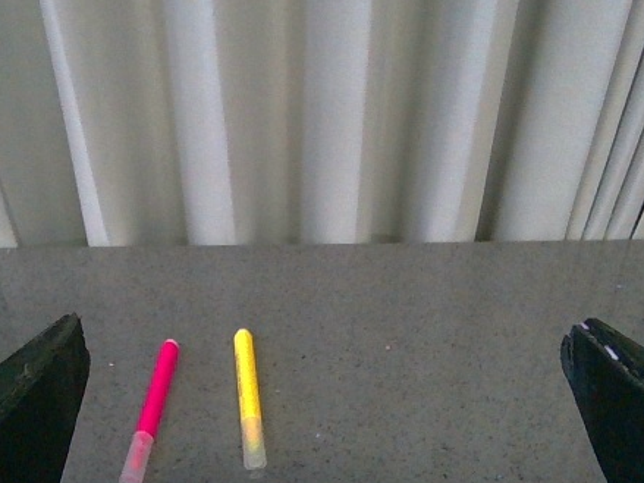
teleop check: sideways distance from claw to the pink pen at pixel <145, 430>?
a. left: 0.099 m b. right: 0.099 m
a
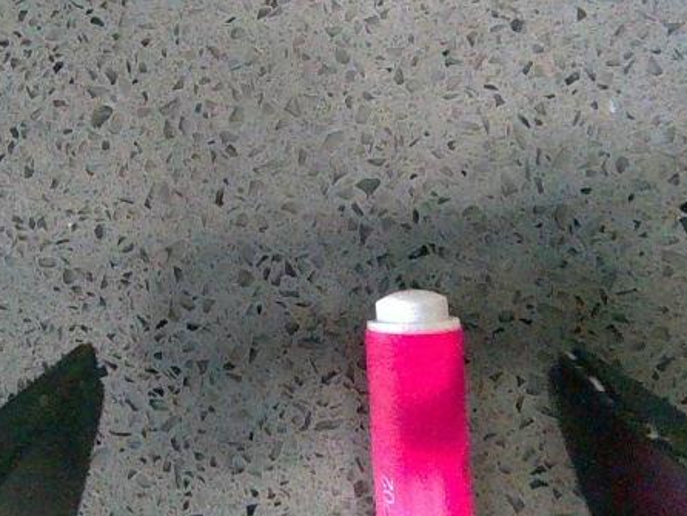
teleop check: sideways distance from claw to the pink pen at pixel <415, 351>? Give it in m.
right: 0.015 m
